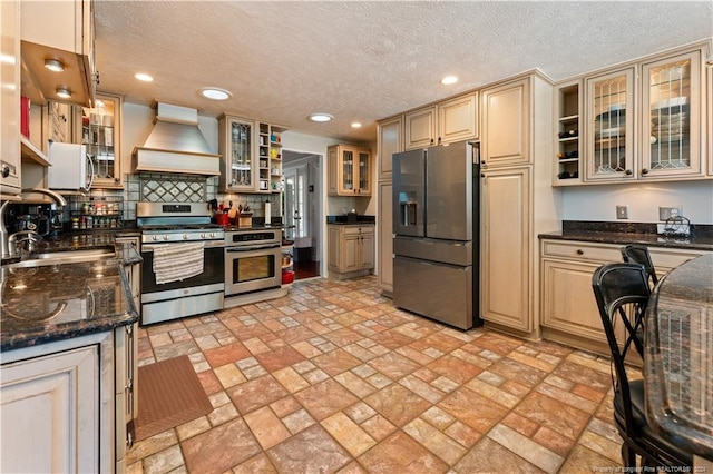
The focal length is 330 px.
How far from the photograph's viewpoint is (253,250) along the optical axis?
12.5 feet

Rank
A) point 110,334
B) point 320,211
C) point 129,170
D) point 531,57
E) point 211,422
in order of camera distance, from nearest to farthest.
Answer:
point 110,334 < point 211,422 < point 531,57 < point 129,170 < point 320,211

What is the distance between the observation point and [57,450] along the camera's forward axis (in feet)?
2.40

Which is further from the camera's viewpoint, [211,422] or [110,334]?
[211,422]

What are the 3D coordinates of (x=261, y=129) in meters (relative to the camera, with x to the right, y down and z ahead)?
(-1.22, -1.38, 4.21)

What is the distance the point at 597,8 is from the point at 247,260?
3.60m

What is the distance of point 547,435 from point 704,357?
1276 mm

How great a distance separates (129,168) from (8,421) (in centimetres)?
354

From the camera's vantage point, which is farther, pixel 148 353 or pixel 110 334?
pixel 148 353

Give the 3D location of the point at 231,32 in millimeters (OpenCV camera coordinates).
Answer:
(-807, -1317, 2113)

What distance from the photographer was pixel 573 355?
8.14 ft

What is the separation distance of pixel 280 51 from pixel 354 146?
2.97 metres

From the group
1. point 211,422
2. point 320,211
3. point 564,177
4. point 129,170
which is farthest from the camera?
point 320,211

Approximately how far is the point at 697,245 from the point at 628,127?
3.31 ft

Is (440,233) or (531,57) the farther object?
(440,233)

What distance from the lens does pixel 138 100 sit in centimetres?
342

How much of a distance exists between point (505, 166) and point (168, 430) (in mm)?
2966

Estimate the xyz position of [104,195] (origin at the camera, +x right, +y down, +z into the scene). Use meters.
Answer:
(-2.62, -0.43, 3.40)

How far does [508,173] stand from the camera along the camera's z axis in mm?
2799

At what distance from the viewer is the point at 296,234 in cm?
717

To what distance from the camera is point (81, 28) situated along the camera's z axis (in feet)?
4.66

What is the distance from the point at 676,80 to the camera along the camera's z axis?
235cm

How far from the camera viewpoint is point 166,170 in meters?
3.39
